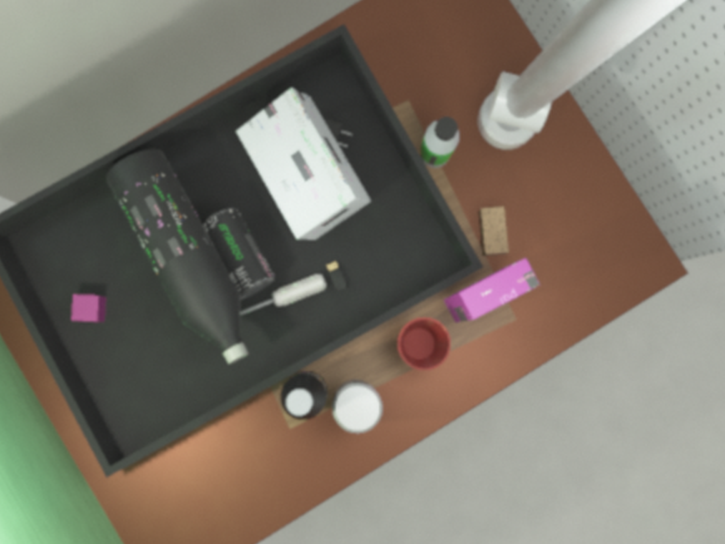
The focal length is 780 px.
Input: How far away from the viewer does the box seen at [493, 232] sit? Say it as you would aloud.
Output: One hundred fifteen centimetres.
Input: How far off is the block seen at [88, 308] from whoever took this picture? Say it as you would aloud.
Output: One hundred eleven centimetres.
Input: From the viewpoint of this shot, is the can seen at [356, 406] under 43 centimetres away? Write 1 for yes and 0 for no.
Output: 0
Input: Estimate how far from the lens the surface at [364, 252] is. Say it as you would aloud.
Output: One hundred sixteen centimetres.
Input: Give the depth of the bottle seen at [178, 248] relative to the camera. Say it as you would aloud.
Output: One hundred three centimetres.
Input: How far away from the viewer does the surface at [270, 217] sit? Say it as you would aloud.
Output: One hundred sixteen centimetres.
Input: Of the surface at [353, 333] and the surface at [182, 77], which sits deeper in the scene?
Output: The surface at [182, 77].
